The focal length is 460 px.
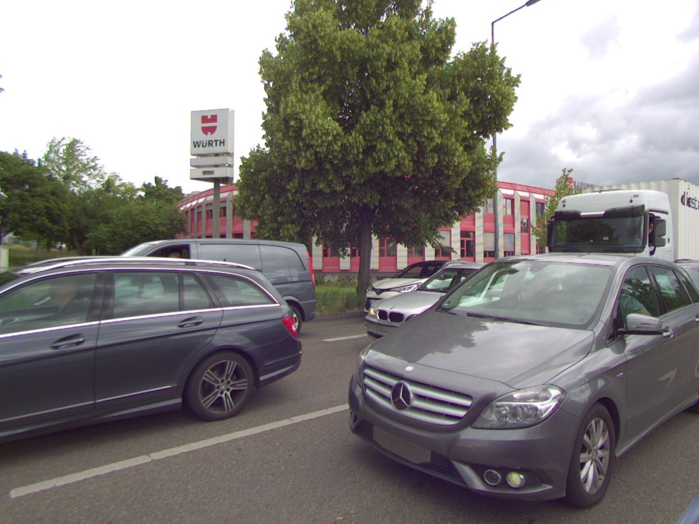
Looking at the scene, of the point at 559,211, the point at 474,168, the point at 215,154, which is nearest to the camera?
the point at 559,211

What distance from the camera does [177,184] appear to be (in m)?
63.8

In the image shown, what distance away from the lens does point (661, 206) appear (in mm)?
11242

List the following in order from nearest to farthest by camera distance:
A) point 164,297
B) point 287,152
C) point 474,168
point 164,297
point 287,152
point 474,168

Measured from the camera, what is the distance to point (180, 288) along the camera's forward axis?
4.28 m

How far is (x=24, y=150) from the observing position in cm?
4595

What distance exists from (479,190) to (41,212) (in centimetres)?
4278

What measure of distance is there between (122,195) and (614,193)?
6380 cm

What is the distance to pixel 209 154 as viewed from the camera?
22.8m

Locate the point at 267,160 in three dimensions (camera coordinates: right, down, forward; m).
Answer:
(-2.47, -2.93, 13.81)

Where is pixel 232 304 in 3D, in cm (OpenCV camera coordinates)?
(-112, 39, 444)

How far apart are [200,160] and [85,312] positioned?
19.8 metres

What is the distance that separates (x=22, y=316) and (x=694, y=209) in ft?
49.7

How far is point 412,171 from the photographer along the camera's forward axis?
517 inches

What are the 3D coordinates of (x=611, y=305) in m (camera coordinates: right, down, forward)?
(2.33, 0.37, 4.07)

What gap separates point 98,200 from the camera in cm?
5153

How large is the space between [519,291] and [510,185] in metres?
35.5

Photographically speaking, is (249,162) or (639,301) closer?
(639,301)

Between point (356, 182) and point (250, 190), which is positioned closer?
point (356, 182)

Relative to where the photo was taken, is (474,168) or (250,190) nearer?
(250,190)

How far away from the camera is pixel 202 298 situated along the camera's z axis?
437 cm

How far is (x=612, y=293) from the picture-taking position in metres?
3.37

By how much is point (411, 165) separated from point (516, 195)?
92.7ft
